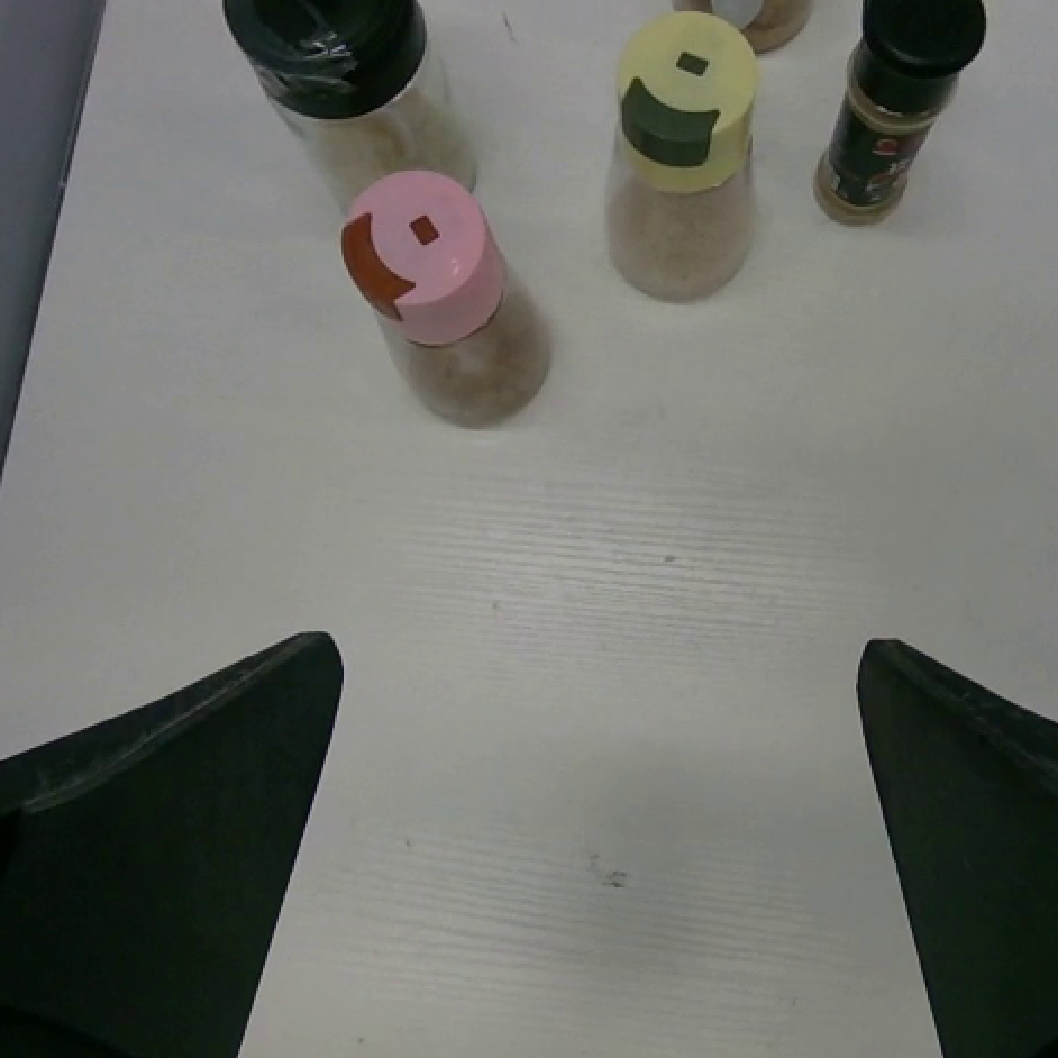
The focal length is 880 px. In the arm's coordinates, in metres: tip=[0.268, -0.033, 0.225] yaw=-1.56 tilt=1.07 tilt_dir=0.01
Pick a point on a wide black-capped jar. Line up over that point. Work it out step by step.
Wide black-capped jar: pixel (329, 57)
Where the gripper would land: (619, 689)
Gap right in the image: about -0.092 m
Gap up in the image: about 0.197 m
Image right, in the arm's axes = (cos(yaw), sin(yaw)) = (cos(-1.56), sin(-1.56)) = (0.011, -1.000)
Image up, in the arm's axes = (-sin(yaw), cos(yaw)) = (1.000, 0.011)
Move = gap right * image right + gap up * image up = -0.092 * (0.011, -1.000) + 0.197 * (1.000, 0.011) = (0.196, 0.094) m
New position = tip + move = (0.268, -0.033) + (0.196, 0.094) = (0.464, 0.061) m
Distance to move = sqrt(0.196^2 + 0.094^2) = 0.217 m
Lined up before moving (within 0.02 m)? 0.217 >= 0.02, so no
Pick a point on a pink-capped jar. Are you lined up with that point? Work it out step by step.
Pink-capped jar: pixel (427, 259)
Where the gripper would land: (619, 689)
Gap right in the image: about -0.059 m
Gap up in the image: about 0.129 m
Image right, in the arm's axes = (cos(yaw), sin(yaw)) = (cos(-1.56), sin(-1.56)) = (0.011, -1.000)
Image up, in the arm's axes = (-sin(yaw), cos(yaw)) = (1.000, 0.011)
Move = gap right * image right + gap up * image up = -0.059 * (0.011, -1.000) + 0.129 * (1.000, 0.011) = (0.128, 0.060) m
New position = tip + move = (0.268, -0.033) + (0.128, 0.060) = (0.396, 0.027) m
Distance to move = sqrt(0.128^2 + 0.060^2) = 0.141 m
Lined up (within 0.02 m)? 0.141 >= 0.02, so no
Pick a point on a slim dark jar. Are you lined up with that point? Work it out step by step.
Slim dark jar: pixel (899, 102)
Where the gripper would land: (619, 689)
Gap right in the image: about 0.098 m
Gap up in the image: about 0.198 m
Image right, in the arm's axes = (cos(yaw), sin(yaw)) = (cos(-1.56), sin(-1.56)) = (0.011, -1.000)
Image up, in the arm's axes = (-sin(yaw), cos(yaw)) = (1.000, 0.011)
Move = gap right * image right + gap up * image up = 0.098 * (0.011, -1.000) + 0.198 * (1.000, 0.011) = (0.199, -0.096) m
New position = tip + move = (0.268, -0.033) + (0.199, -0.096) = (0.467, -0.129) m
Distance to move = sqrt(0.199^2 + (-0.096)^2) = 0.221 m
Lined up (within 0.02 m)? 0.221 >= 0.02, so no
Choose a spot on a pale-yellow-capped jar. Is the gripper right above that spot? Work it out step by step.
Pale-yellow-capped jar: pixel (683, 135)
Where the gripper would land: (619, 689)
Gap right in the image: about 0.022 m
Gap up in the image: about 0.171 m
Image right, in the arm's axes = (cos(yaw), sin(yaw)) = (cos(-1.56), sin(-1.56)) = (0.011, -1.000)
Image up, in the arm's axes = (-sin(yaw), cos(yaw)) = (1.000, 0.011)
Move = gap right * image right + gap up * image up = 0.022 * (0.011, -1.000) + 0.171 * (1.000, 0.011) = (0.171, -0.020) m
New position = tip + move = (0.268, -0.033) + (0.171, -0.020) = (0.439, -0.053) m
Distance to move = sqrt(0.171^2 + (-0.020)^2) = 0.172 m
Lined up (within 0.02 m)? 0.172 >= 0.02, so no
